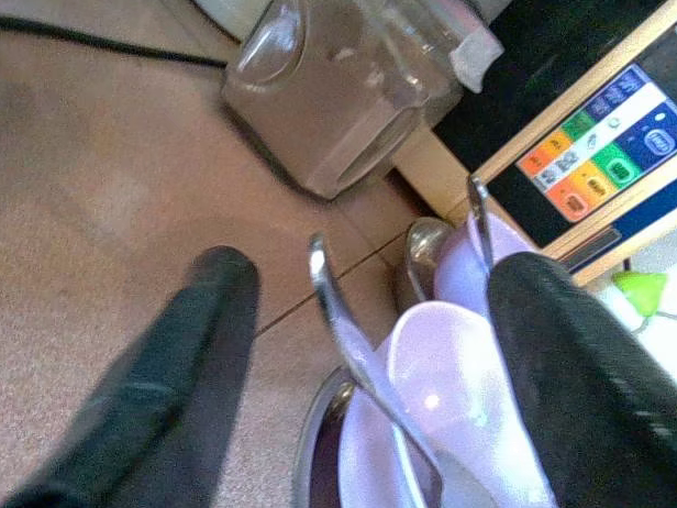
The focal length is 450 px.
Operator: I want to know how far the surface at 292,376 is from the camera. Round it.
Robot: 20 cm
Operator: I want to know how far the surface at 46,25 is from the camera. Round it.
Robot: 24 cm
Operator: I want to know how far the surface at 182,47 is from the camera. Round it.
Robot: 33 cm
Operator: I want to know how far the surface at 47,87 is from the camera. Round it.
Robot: 21 cm
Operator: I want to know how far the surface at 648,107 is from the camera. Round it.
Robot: 31 cm
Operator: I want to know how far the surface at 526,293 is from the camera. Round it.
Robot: 9 cm
